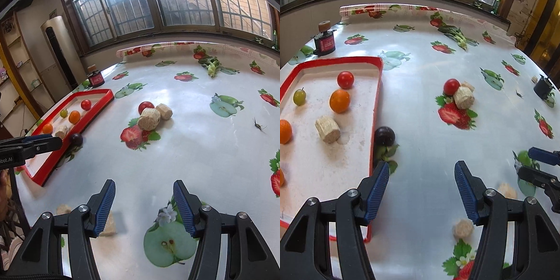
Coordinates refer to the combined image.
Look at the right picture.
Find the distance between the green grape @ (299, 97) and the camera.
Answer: 0.187 m.
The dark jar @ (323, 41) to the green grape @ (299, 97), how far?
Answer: 0.190 m.
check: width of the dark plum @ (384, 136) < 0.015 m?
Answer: Nope.
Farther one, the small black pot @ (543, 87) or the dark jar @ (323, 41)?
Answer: The small black pot.
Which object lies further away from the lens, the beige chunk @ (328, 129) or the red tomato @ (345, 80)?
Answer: The red tomato.
